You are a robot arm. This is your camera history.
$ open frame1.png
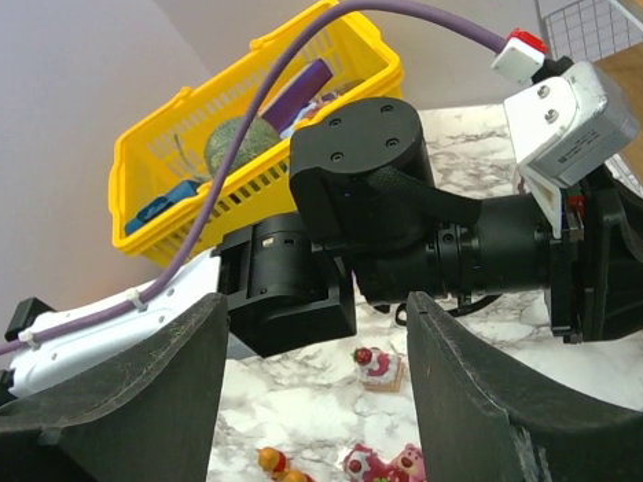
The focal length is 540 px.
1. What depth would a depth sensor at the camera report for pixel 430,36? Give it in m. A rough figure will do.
0.86 m
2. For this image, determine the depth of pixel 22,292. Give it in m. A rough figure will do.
0.88 m
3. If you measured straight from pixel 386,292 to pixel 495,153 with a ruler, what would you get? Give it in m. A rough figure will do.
0.59 m
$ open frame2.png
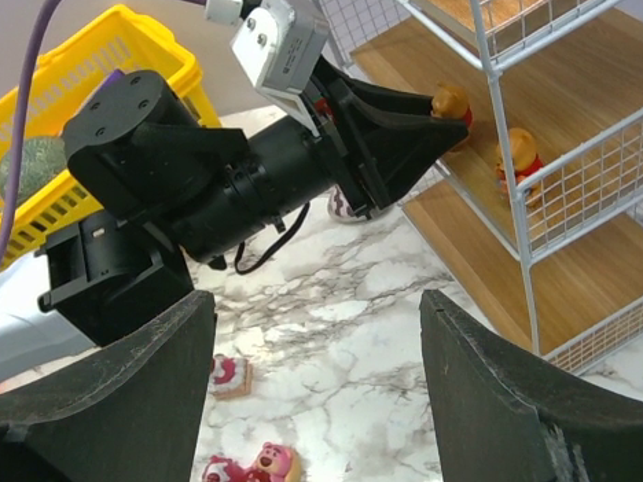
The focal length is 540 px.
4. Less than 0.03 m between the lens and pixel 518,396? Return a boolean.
False
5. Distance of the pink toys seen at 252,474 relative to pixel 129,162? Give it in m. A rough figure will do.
0.37 m
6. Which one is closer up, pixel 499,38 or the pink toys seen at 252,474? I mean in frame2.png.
Pixel 499,38
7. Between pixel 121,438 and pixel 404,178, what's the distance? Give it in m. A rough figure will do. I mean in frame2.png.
0.31 m
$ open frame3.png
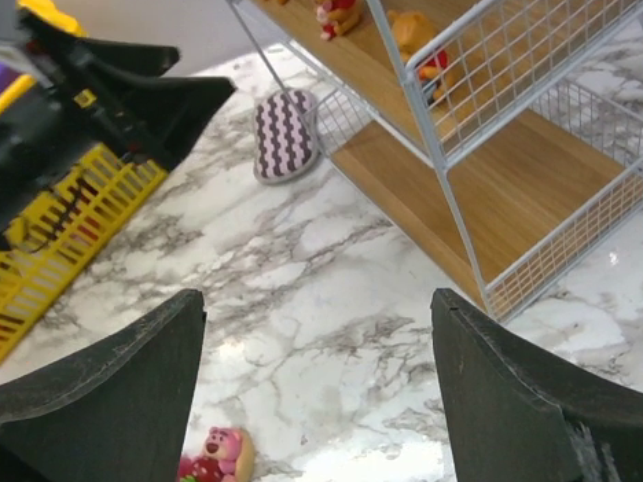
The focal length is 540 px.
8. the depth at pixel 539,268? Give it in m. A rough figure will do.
0.45 m
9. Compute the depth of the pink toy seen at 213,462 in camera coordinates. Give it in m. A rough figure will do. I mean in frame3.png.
0.49 m
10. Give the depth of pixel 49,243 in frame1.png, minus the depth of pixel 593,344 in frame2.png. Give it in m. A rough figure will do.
0.42 m
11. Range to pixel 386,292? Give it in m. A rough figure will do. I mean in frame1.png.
0.31 m
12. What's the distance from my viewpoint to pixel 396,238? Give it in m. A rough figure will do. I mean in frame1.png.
0.28 m
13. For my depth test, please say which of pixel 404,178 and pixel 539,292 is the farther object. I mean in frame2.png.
Pixel 539,292
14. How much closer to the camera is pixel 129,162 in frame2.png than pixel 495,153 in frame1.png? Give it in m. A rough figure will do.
0.54 m
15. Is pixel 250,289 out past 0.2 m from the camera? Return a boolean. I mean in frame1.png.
True
